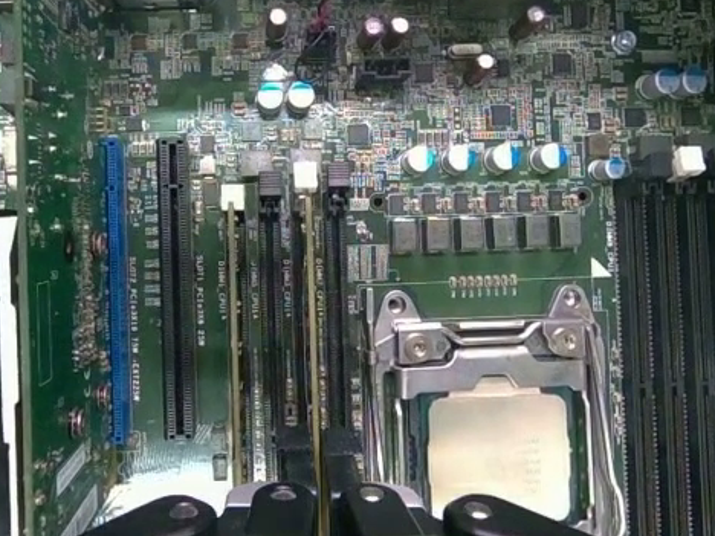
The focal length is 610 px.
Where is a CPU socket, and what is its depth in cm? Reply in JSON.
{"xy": [501, 449], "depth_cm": 18.1}
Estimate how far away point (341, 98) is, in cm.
19.1
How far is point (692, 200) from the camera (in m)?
0.19
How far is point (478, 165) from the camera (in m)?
0.19
